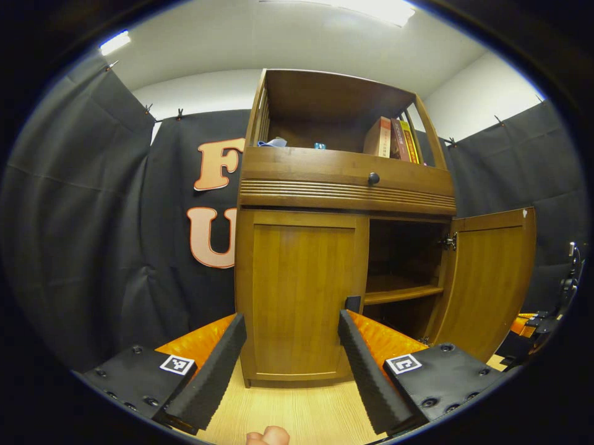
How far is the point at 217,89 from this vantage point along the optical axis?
117.3 centimetres

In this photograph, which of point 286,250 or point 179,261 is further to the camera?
point 179,261

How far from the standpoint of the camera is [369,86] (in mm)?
576

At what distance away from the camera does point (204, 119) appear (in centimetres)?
96.9

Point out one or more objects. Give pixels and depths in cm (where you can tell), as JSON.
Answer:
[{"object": "shelf", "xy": [402, 295], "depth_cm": 42.2}, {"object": "shoe cabinet", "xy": [348, 192], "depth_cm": 40.4}, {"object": "pale wood floor", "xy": [297, 414]}]

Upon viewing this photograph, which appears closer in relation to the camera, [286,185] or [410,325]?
[286,185]

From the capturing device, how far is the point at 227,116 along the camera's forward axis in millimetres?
986

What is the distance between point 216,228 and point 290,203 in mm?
610

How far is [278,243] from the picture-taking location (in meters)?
0.39

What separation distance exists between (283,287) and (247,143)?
1.253 feet

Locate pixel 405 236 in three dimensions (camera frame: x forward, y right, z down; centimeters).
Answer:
(66.7, 41.0, 5.8)

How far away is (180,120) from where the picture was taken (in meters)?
0.95

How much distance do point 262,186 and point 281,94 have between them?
0.60 meters

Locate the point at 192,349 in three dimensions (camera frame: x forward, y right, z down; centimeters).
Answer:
(8.0, -6.0, 8.4)

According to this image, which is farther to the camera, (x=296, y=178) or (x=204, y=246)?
(x=204, y=246)

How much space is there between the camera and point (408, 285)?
19.65 inches

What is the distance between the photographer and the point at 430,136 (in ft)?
1.66

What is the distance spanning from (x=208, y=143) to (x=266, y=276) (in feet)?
3.02
